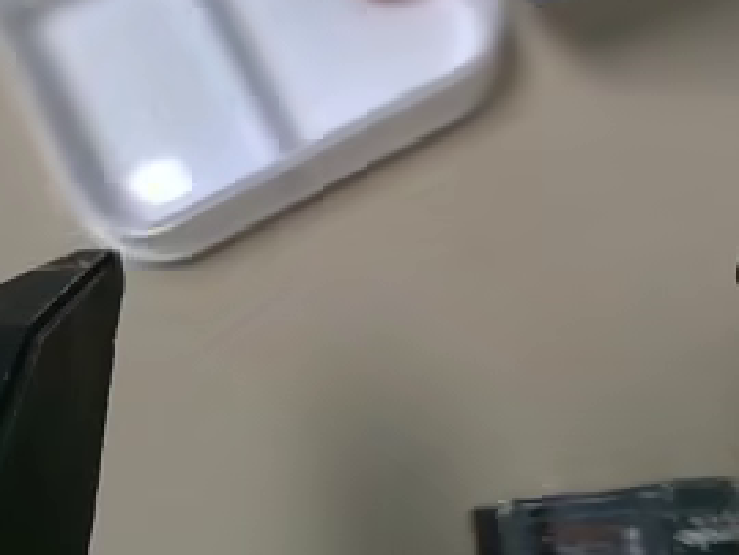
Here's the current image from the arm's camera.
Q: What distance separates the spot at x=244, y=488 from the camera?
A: 188 millimeters
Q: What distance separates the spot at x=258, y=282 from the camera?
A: 196 millimeters
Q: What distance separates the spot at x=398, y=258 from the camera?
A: 196 millimeters
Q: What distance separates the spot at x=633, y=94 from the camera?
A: 201 millimeters
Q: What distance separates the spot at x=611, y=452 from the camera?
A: 187 millimeters
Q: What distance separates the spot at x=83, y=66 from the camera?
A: 203 millimeters
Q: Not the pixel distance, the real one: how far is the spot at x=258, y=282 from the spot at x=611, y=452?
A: 69 millimeters
